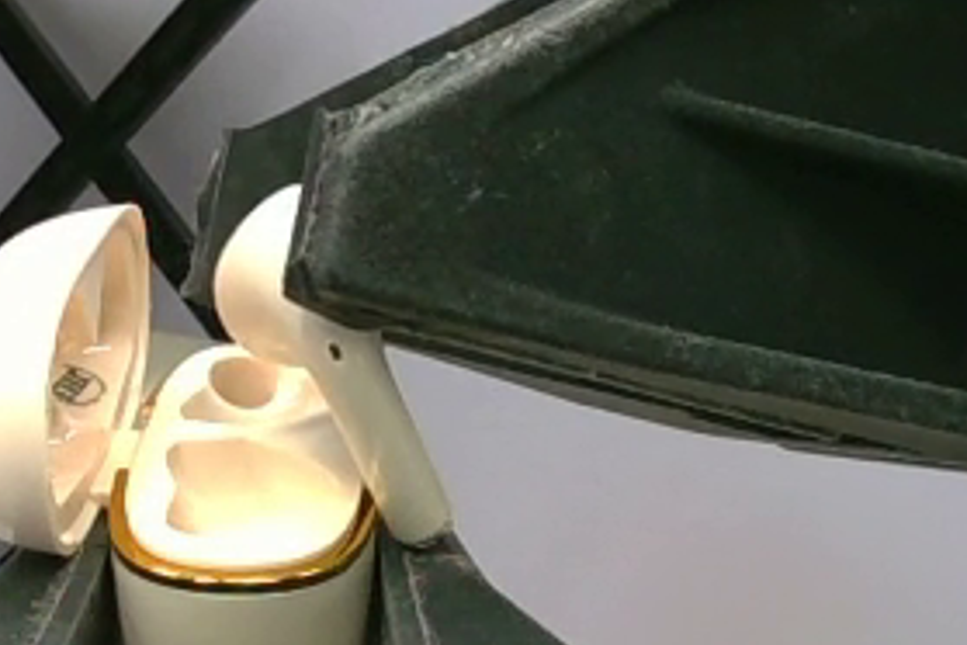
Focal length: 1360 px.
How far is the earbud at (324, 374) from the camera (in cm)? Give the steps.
Actual span ≈ 3.1 cm
Endpoints: (242, 224), (417, 543)
Span in the image = √((417 - 242)² + (543 - 224)²) = 364 px
Distance = focal length × actual span / span in the image = 1360 × 3.1 / 364 = 11.6 cm
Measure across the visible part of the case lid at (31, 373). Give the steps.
Actual span ≈ 2.8 cm
Endpoints: (8, 539), (53, 220)
Span in the image = √((53 - 8)² + (539 - 220)²) = 322 px
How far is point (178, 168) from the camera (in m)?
0.776
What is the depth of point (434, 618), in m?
0.101
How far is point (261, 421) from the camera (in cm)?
12.1
